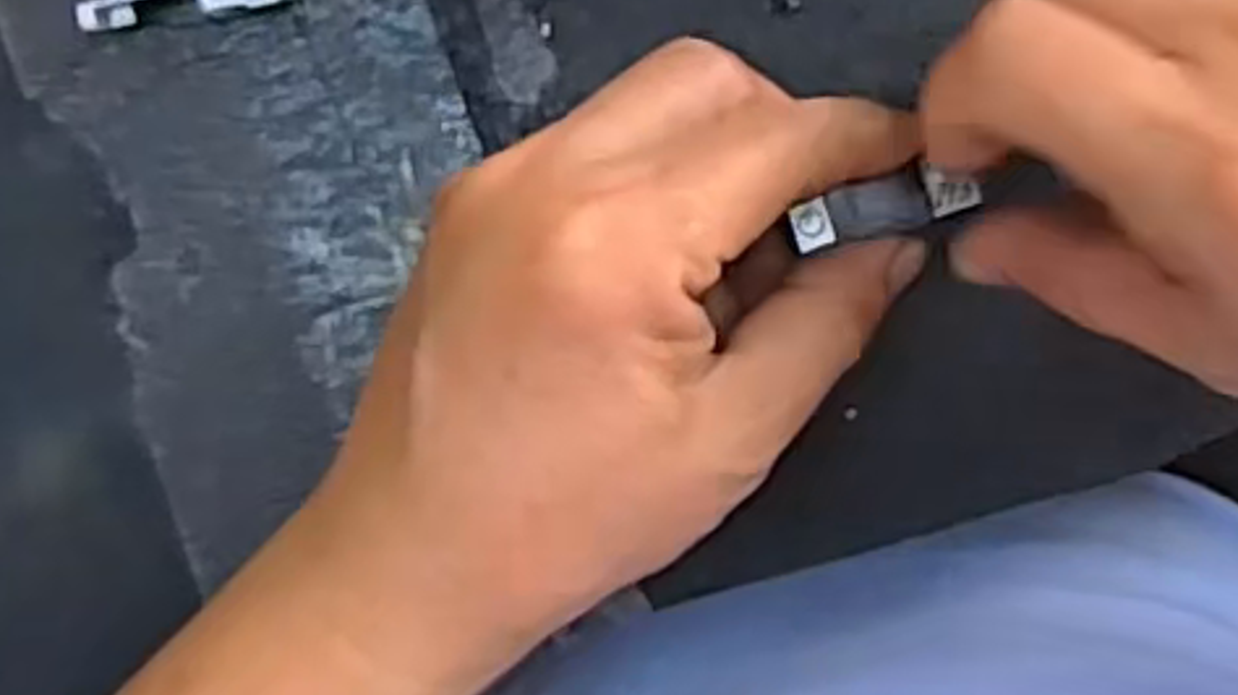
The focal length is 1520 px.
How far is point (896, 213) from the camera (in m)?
0.273
